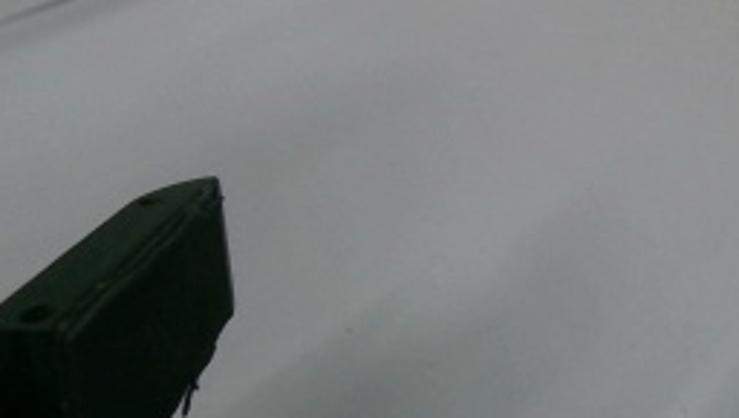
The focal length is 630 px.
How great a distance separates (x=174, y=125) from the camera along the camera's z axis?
17.5cm

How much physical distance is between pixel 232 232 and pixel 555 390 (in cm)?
8.3

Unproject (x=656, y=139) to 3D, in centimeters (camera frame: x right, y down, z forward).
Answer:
(8.2, -2.0, 16.9)

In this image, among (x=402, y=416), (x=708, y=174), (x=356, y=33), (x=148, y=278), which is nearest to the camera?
(x=148, y=278)

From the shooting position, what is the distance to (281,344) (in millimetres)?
140

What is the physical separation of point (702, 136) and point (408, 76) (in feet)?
0.29

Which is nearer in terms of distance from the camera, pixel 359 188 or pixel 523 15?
pixel 359 188

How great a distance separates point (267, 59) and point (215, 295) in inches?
4.40

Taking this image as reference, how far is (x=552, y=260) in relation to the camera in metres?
0.15

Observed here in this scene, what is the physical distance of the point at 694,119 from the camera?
0.17 metres

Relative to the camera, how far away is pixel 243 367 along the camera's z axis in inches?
5.41

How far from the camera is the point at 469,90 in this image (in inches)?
7.10

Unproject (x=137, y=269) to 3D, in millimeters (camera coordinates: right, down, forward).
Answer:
(-26, 7, 74)

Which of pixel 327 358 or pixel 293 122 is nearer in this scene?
pixel 327 358

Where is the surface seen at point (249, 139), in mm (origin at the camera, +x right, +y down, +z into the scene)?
(-31, -19, 172)

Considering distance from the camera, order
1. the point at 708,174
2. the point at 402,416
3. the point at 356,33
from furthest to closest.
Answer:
the point at 356,33 → the point at 708,174 → the point at 402,416

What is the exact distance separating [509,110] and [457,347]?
0.238 feet

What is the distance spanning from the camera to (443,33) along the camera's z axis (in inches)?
7.67

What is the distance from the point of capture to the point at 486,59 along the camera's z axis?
0.19 meters

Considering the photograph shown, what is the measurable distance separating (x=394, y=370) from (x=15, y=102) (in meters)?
0.13

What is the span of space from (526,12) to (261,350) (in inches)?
5.32

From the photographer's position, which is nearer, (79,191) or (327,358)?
(327,358)

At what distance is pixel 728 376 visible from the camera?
0.433 ft
